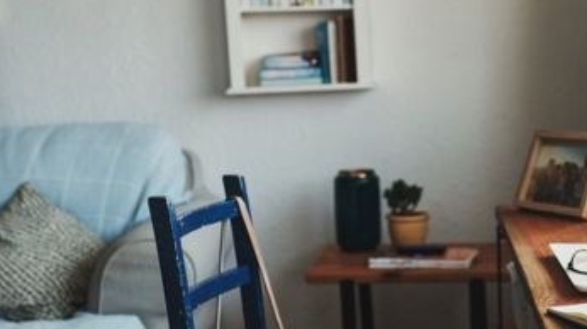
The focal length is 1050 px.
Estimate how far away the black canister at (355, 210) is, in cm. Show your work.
Edge pixels: (357, 168), (359, 253)
True span ~ 25.9 cm
Span in the image = sqrt((359 - 357)**2 + (253 - 168)**2) = 85 px
Distance from the camera = focal length * true span / span in the image = 1050 * 25.9 / 85 = 319.9 cm
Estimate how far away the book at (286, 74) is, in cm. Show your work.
Edge pixels: (258, 75), (321, 75)
True span ~ 20.4 cm
Span in the image = 321 - 258 = 63 px
Distance from the camera = focal length * true span / span in the image = 1050 * 20.4 / 63 = 340.0 cm
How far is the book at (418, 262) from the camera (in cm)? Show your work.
Edge pixels: (368, 258), (475, 258)
True span ~ 30.9 cm
Span in the image = 475 - 368 = 107 px
Distance from the camera = focal length * true span / span in the image = 1050 * 30.9 / 107 = 303.2 cm
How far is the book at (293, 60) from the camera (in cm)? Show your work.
Edge pixels: (260, 63), (319, 58)
True span ~ 18.9 cm
Span in the image = sqrt((319 - 260)**2 + (63 - 58)**2) = 59 px
Distance from the camera = focal length * true span / span in the image = 1050 * 18.9 / 59 = 336.4 cm
